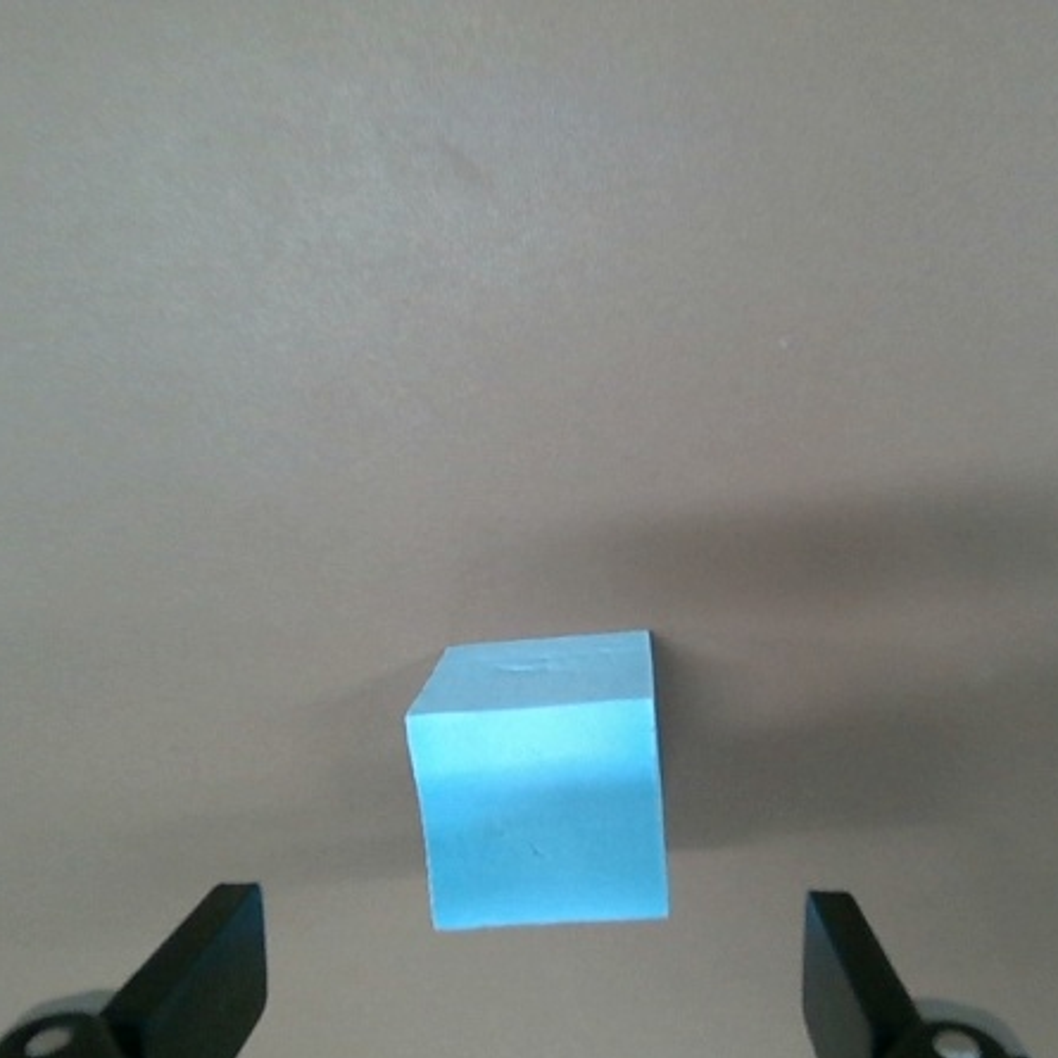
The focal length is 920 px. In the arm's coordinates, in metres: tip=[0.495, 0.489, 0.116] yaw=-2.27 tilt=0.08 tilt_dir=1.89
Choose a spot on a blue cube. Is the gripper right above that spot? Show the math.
Blue cube: pixel (543, 781)
Where the gripper would land: (566, 773)
Gap right in the image ~ -0.006 m
Gap up in the image ~ -0.002 m
Image right, in the arm's axes = (cos(yaw), sin(yaw)) = (cos(-2.27), sin(-2.27)) = (-0.644, -0.765)
Image up, in the arm's axes = (-sin(yaw), cos(yaw)) = (0.765, -0.644)
Move = gap right * image right + gap up * image up = -0.006 * (-0.644, -0.765) + (-0.002) * (0.765, -0.644) = (0.002, 0.006) m
New position = tip + move = (0.495, 0.489) + (0.002, 0.006) = (0.497, 0.495) m
Length of the move = sqrt(0.002**2 + 0.006**2) = 0.006 m
Lined up (within 0.02 m)? 0.006 < 0.02, so yes
